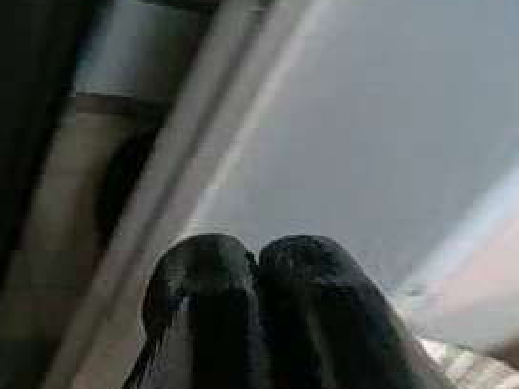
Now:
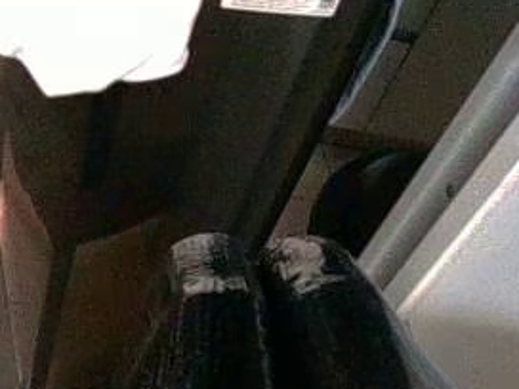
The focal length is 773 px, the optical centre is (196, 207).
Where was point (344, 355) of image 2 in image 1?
on the gripper
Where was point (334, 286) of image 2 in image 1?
on the gripper
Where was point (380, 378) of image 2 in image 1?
on the gripper
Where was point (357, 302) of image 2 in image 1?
on the gripper
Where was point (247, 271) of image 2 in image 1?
on the gripper
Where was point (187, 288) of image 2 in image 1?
on the gripper
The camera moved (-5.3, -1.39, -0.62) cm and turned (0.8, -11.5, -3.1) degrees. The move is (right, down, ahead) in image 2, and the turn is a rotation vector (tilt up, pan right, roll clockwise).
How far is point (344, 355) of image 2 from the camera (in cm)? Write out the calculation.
In image 1: it moves with the camera, so can't triangulate
Depth by eye ≈ 6.8 cm
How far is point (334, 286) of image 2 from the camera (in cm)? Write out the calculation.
In image 1: it moves with the camera, so can't triangulate
Depth by eye ≈ 7.6 cm
